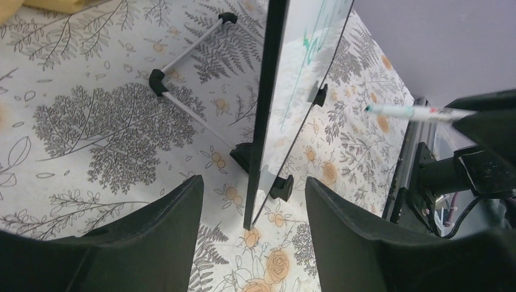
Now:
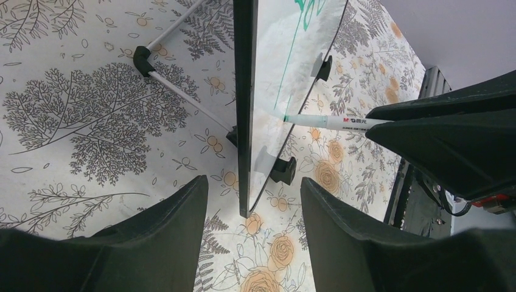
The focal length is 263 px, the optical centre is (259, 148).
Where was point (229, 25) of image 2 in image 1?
[234, 53]
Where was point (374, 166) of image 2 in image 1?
[366, 188]
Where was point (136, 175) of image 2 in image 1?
[146, 185]
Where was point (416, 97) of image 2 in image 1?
[405, 125]
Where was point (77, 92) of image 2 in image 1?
[98, 107]
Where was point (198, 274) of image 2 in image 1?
[199, 283]
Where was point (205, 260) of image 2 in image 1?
[205, 269]
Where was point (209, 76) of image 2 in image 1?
[215, 98]
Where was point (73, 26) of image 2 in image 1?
[98, 50]
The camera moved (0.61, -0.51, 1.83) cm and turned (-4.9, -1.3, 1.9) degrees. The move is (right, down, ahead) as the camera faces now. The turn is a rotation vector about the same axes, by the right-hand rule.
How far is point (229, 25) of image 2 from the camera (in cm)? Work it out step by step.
In image 1: (234, 53)
Lens distortion: small
Corrected for the turn = (234, 53) rotated by (4.9, 1.3, -1.9) degrees = (236, 28)
Disparity in x = 236 - 229 = 7 px, too small to triangulate
Estimated depth ≈ 28.4 cm
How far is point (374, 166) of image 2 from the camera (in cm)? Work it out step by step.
In image 1: (366, 188)
Lens distortion: small
Corrected for the turn = (366, 188) rotated by (4.9, 1.3, -1.9) degrees = (373, 162)
Disparity in y = 162 - 166 = -4 px, too small to triangulate
Estimated depth ≈ 36.7 cm
